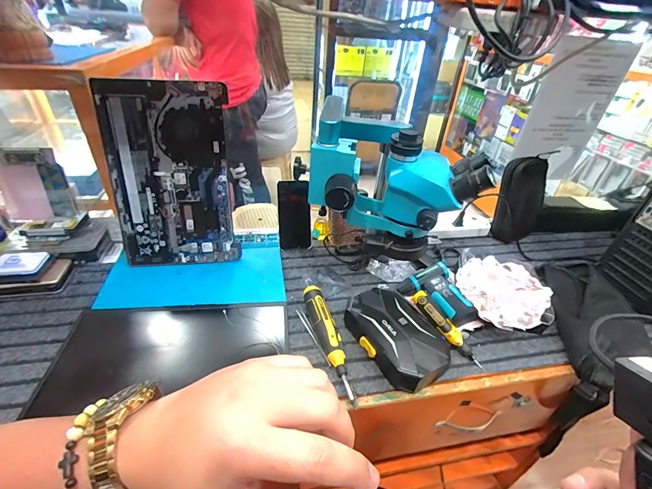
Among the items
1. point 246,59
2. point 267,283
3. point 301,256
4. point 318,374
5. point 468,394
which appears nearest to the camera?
point 318,374

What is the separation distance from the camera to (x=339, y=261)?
0.768m

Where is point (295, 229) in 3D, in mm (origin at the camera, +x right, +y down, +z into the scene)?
(-73, -37, 778)

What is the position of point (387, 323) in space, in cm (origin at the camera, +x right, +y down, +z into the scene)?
(10.5, 13.4, 55.5)

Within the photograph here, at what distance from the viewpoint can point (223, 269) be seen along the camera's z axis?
2.304 ft

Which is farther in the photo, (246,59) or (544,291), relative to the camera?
(246,59)

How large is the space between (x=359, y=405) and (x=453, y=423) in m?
0.220

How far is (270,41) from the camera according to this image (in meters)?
1.893

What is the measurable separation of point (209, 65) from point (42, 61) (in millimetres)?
825

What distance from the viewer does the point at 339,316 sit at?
24.48 inches

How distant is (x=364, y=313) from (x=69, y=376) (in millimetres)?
483

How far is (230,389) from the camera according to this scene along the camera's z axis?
0.666ft

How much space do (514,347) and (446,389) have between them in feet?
0.571

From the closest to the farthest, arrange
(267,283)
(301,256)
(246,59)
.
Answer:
(267,283) < (301,256) < (246,59)

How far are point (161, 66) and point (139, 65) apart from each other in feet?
1.823

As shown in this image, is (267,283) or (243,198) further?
(243,198)

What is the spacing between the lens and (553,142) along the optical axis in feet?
2.769

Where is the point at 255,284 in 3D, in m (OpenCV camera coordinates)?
(-0.146, 0.082, 0.671)

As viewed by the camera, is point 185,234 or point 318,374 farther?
point 185,234

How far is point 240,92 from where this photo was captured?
1430 mm

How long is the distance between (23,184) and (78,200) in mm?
90

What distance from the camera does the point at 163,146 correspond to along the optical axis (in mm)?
626

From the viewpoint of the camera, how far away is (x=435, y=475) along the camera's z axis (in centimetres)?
87.9
